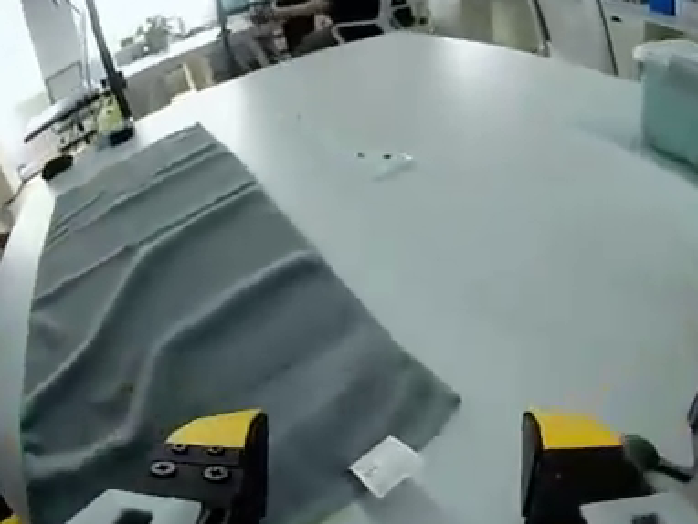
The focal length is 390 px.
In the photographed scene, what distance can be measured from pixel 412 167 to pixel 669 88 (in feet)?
1.121

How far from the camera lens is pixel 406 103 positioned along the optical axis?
1.866 feet

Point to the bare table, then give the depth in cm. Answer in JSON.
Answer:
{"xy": [543, 218], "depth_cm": 31.9}

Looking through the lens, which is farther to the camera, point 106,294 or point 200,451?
point 106,294

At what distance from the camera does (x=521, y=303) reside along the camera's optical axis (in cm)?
25.8

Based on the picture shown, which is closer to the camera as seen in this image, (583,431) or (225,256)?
(583,431)

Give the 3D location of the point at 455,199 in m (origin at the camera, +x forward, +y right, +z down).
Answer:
(0.362, 0.103, -0.060)

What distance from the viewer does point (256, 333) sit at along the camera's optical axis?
28.2cm

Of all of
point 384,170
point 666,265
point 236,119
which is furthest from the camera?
point 236,119

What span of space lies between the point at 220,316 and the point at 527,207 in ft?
0.951

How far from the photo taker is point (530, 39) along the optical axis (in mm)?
2882

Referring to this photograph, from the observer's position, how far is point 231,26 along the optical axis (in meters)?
2.004

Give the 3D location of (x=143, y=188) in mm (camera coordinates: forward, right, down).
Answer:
(504, -304, -102)

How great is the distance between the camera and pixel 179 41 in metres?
2.805

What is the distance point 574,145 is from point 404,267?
0.294 metres

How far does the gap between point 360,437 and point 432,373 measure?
6.1 cm

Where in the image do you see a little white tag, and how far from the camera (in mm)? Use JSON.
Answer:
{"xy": [384, 466], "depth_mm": 194}

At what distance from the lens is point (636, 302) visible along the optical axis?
0.232 metres

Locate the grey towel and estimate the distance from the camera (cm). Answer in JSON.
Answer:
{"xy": [196, 331], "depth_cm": 29.0}

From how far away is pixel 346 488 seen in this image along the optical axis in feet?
0.621
